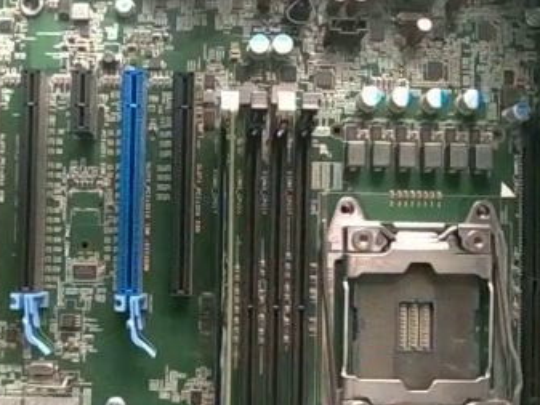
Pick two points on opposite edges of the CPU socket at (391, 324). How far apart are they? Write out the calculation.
Real span ≈ 7.1 cm
Edges: (324, 324), (495, 324)
Apparent span = 495 - 324 = 171 px
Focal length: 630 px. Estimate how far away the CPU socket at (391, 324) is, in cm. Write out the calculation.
Distance from the camera = focal length × real span / apparent span = 630 × 7.1 / 171 = 26.2 cm
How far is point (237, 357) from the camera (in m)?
0.257
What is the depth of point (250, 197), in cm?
26.0
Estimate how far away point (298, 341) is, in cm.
25.8
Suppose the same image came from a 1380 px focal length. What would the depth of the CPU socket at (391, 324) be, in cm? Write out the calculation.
Distance from the camera = focal length × real span / apparent span = 1380 × 7.1 / 171 = 57.3 cm
